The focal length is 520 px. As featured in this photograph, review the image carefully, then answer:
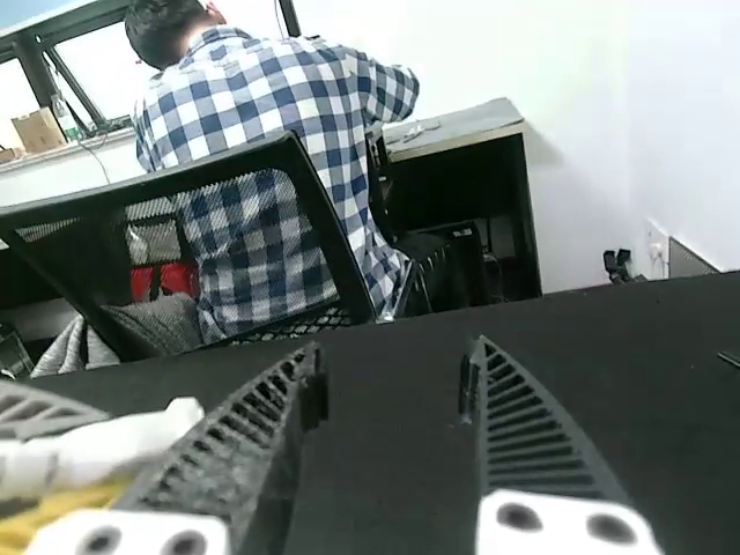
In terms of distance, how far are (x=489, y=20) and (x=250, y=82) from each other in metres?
0.74

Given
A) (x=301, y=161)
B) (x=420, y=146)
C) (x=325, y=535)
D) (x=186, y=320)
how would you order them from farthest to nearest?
(x=420, y=146)
(x=186, y=320)
(x=301, y=161)
(x=325, y=535)

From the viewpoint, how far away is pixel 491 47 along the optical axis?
46.81 inches

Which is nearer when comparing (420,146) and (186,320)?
(186,320)

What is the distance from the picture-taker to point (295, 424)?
4.28 inches

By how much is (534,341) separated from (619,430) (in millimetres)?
92

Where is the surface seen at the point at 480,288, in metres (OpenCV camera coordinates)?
(0.226, 0.035, 1.012)

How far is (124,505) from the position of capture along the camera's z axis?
0.271 feet

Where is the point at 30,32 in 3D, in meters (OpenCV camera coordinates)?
(-0.854, -0.610, 1.346)

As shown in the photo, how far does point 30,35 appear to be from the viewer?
1350 mm

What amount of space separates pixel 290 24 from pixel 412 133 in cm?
33.9

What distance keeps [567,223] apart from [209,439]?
4.141ft

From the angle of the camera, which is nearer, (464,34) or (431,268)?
(431,268)

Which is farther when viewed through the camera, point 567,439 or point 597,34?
point 597,34

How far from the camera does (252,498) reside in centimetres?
8.5

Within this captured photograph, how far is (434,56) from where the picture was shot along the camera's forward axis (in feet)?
3.98

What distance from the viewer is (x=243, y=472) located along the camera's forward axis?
0.09m

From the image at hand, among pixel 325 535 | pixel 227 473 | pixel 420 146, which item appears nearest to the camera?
pixel 227 473

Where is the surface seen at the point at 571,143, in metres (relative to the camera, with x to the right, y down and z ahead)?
(0.469, -0.284, 1.185)

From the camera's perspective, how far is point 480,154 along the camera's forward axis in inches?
45.03

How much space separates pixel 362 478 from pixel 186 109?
525 millimetres

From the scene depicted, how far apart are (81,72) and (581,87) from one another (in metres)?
1.26

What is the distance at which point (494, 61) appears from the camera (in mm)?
1199
